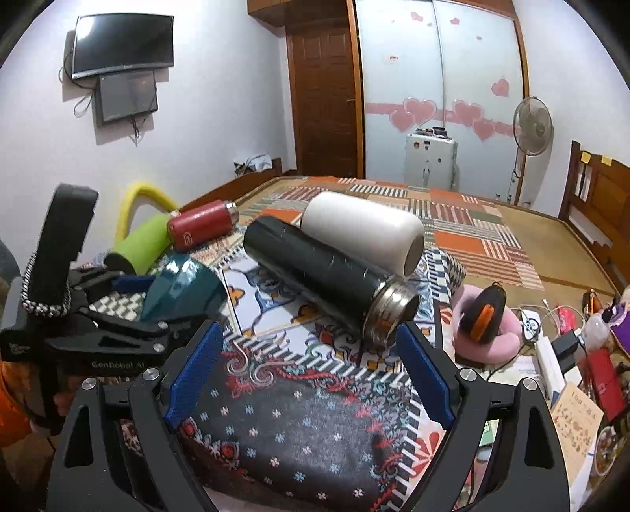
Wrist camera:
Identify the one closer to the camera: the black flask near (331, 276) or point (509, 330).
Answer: It looks like the black flask near (331, 276) is nearer.
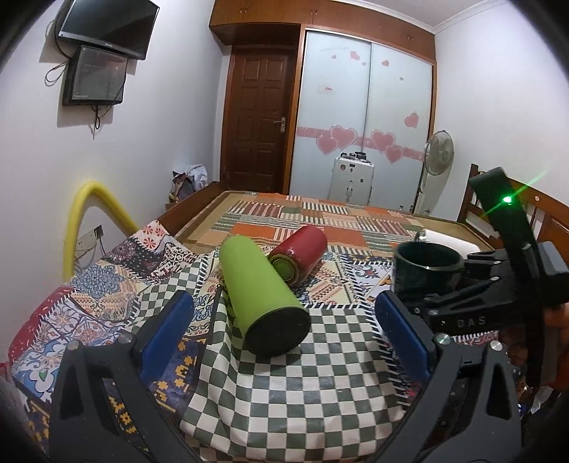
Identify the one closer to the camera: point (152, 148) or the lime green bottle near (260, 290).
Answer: It looks like the lime green bottle near (260, 290) is nearer.
